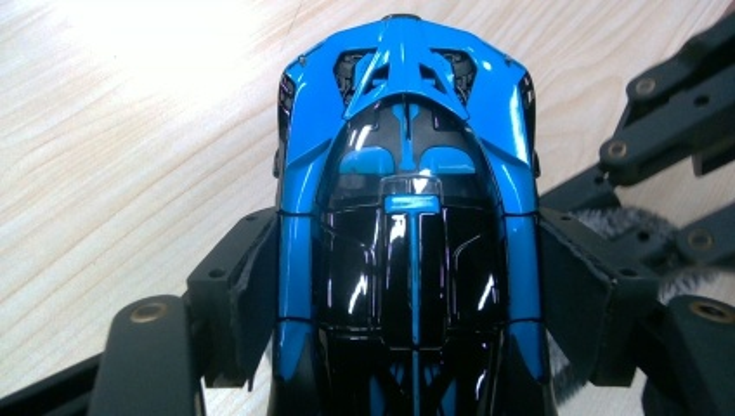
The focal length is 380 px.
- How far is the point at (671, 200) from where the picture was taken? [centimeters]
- Approx. 20.2 cm.
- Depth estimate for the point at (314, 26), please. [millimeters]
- Approx. 227 mm.
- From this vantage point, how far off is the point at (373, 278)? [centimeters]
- Approx. 8.0 cm.
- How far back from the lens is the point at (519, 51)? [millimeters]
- Approx. 235 mm.
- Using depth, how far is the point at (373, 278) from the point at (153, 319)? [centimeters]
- Approx. 4.1 cm.
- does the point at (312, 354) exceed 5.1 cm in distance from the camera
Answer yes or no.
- Yes.
